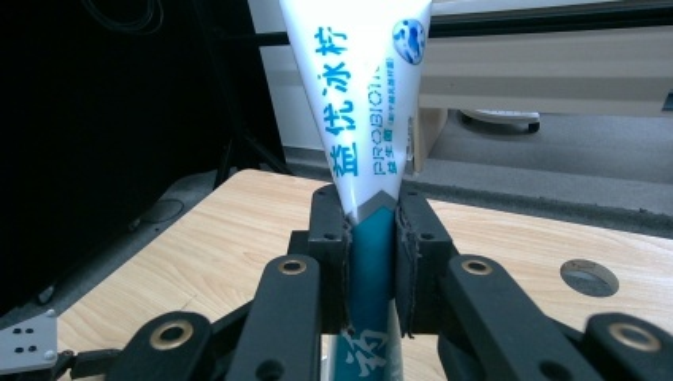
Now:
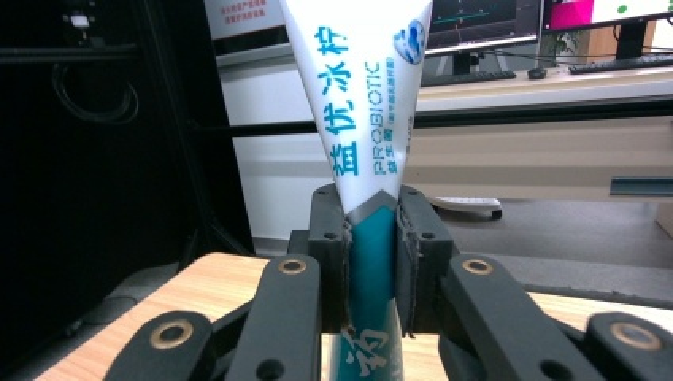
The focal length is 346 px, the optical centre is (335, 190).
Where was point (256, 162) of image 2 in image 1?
[284, 71]
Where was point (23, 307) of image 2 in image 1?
[91, 207]
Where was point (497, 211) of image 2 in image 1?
[534, 124]
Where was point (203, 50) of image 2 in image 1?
out of view
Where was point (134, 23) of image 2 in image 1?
out of view
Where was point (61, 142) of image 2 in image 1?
[95, 55]
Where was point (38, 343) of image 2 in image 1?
[109, 236]
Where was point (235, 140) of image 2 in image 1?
[262, 50]
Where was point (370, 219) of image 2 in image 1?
moved
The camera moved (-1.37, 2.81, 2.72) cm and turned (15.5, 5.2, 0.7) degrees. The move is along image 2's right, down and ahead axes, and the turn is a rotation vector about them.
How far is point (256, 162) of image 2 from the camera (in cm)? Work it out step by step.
Match in image 1: (284, 71)
Lens distortion: small
With the camera's turn undone = (284, 71) rotated by (-15.5, -5.2, -0.7) degrees = (254, 169)
Parallax in y = 169 − 162 = 7 px, too small to triangulate
Depth ≈ 166.4 cm
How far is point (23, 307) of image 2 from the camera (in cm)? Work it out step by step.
Match in image 1: (91, 207)
Lens distortion: small
With the camera's turn undone = (91, 207) rotated by (-15.5, -5.2, -0.7) degrees = (26, 313)
Parallax in y = 313 − 307 = 6 px, too small to triangulate
Depth ≈ 113.4 cm
